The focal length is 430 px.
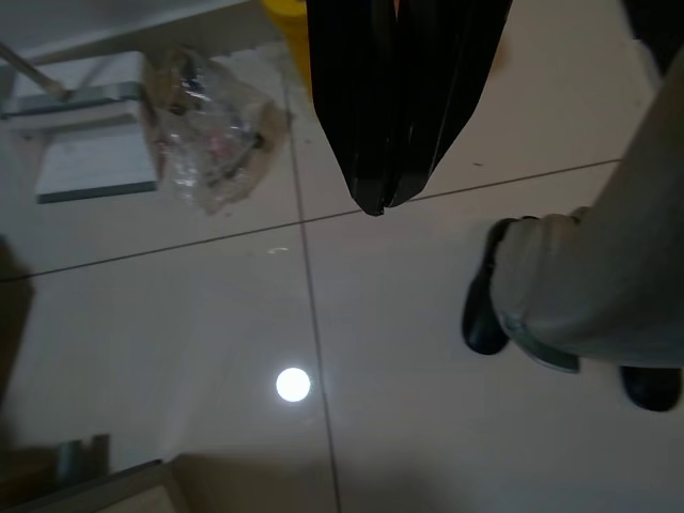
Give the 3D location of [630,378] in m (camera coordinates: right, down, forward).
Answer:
(0.368, 0.162, 0.551)

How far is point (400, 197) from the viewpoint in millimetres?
91

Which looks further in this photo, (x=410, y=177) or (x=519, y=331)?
(x=519, y=331)

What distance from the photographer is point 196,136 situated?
68.4cm

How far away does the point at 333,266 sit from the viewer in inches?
25.58

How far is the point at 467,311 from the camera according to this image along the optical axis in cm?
59.3

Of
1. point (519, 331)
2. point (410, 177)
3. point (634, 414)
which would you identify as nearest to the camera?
point (410, 177)

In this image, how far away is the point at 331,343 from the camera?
636mm

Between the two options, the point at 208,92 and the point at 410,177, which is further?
the point at 208,92

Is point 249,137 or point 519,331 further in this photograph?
point 249,137

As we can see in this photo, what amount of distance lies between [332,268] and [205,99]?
33.3 centimetres

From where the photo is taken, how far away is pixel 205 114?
681 mm

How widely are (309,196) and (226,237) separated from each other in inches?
5.55

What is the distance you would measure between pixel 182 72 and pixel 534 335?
0.62 meters

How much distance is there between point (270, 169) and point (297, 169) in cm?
4.7

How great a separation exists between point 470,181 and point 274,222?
12.02 inches

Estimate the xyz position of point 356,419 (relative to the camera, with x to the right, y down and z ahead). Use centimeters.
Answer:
(2.0, 23.9, 61.5)

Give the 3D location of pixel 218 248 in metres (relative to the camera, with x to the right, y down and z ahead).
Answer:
(-0.185, -0.005, 0.650)

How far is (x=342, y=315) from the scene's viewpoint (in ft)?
2.11

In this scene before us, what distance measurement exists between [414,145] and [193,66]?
699 millimetres

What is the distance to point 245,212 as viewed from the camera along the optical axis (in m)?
0.67

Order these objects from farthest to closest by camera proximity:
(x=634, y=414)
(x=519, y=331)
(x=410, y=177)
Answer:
(x=634, y=414) → (x=519, y=331) → (x=410, y=177)

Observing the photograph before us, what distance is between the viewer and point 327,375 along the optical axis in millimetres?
628
